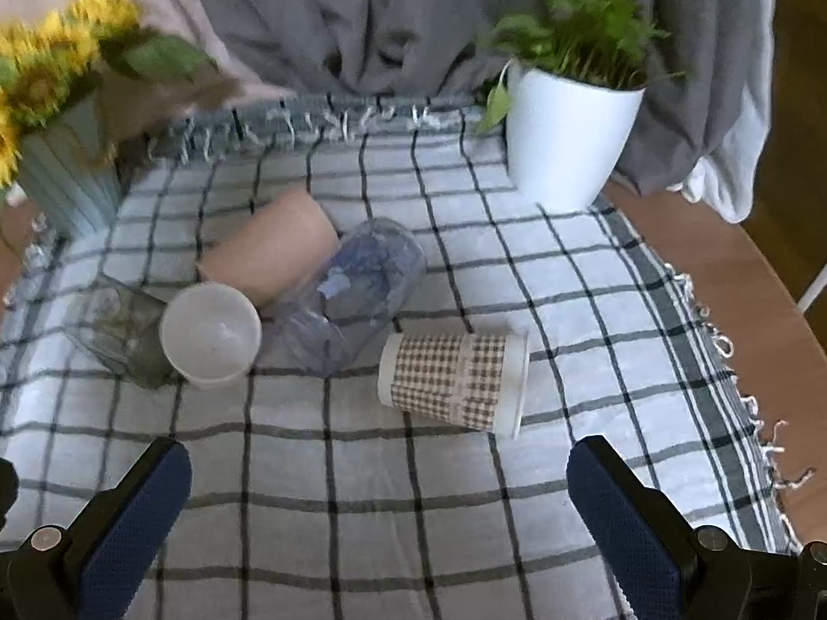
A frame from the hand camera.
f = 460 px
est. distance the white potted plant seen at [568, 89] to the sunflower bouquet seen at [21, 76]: 47.6 centimeters
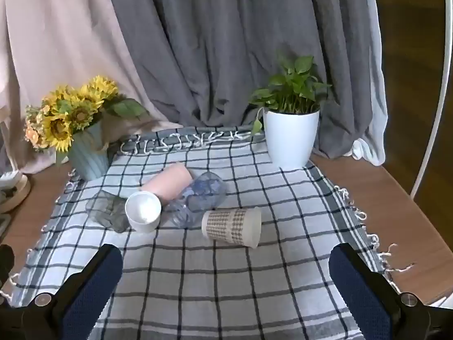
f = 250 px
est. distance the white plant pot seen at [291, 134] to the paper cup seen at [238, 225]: 26.6 centimeters
